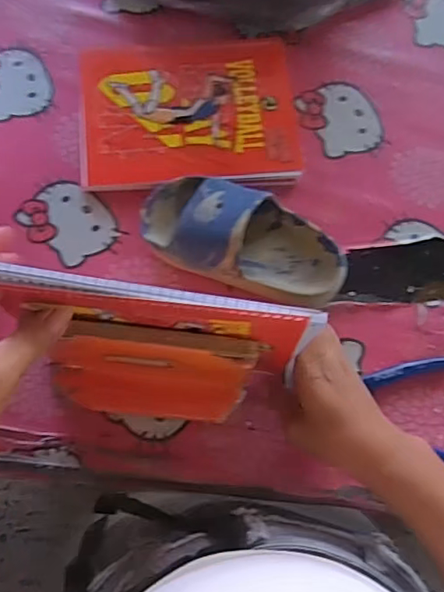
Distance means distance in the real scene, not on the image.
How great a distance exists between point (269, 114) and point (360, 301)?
195 mm

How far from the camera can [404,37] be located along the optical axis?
1.917ft

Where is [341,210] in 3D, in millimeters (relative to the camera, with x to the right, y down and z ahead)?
(110, -77, 518)

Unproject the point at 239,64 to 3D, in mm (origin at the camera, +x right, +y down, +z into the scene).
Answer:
(16, -222, 550)

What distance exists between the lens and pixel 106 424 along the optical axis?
1.430 ft

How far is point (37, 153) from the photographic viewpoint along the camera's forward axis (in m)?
0.521

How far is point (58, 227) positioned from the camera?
1.629 ft

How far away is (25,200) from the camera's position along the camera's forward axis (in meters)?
0.503

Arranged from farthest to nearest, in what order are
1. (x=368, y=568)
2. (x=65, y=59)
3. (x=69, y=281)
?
(x=65, y=59), (x=368, y=568), (x=69, y=281)

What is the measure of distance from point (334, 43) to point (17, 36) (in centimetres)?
31.8

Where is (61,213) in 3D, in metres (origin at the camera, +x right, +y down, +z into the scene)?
(-0.146, -0.074, 0.501)

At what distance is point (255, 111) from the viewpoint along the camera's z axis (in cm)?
53.0

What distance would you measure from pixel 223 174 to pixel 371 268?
158mm

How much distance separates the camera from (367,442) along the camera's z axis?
0.363 meters

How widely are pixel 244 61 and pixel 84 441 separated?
15.25 inches

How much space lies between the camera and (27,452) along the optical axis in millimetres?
428

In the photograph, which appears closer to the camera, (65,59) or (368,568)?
(368,568)

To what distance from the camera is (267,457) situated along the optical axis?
0.433 metres

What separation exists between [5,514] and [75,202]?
39.05 inches

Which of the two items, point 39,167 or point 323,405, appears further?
point 39,167

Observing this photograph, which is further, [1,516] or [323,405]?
[1,516]

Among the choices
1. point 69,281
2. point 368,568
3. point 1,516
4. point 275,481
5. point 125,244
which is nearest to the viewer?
point 69,281

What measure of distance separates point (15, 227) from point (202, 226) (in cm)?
17.4
